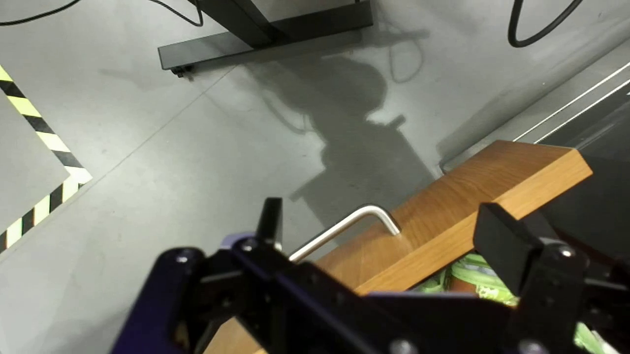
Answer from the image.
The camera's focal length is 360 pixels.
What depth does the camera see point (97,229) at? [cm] 121.8 cm
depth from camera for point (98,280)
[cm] 123.6 cm
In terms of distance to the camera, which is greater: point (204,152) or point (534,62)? point (204,152)
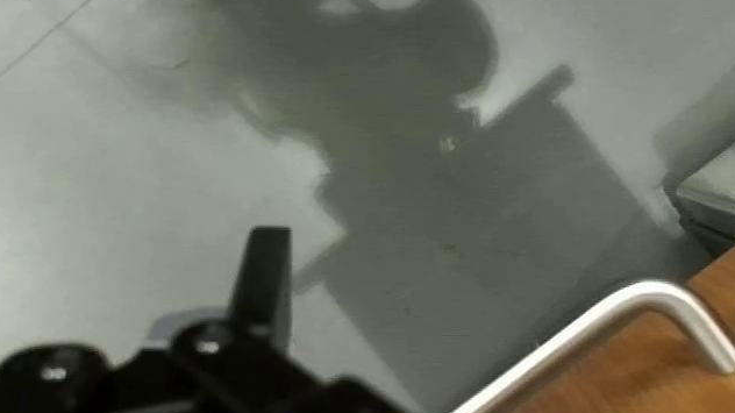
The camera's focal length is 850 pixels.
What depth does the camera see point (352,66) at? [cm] 101.8 cm
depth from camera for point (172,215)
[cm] 105.6 cm
